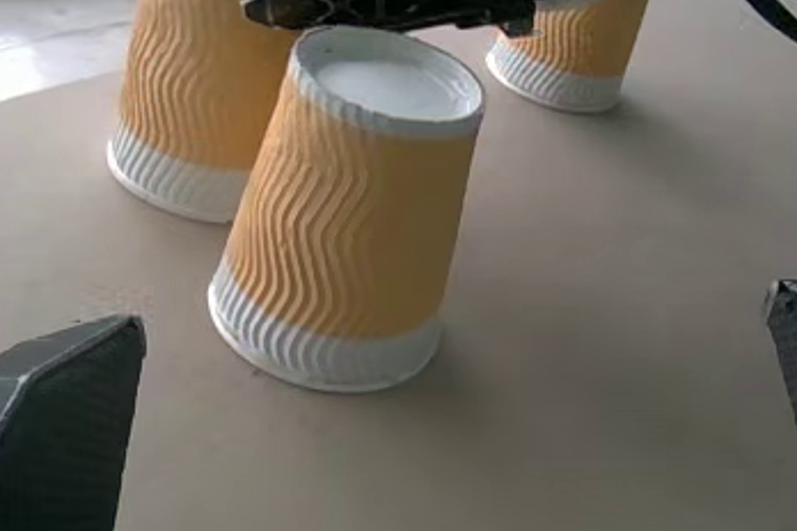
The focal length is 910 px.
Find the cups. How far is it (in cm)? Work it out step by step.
Pixel: (349, 209)
Endpoints: (310, 386), (380, 29)
Apparent size = √((380 − 310)² + (386 − 29)²) = 364 px
Actual size ≈ 10.0 cm
Distance from the camera = focal length × actual size ÷ apparent size = 910 × 10.0 ÷ 364 = 25.0 cm
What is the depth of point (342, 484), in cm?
22.6
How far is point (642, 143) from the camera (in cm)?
43.3
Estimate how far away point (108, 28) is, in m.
0.385
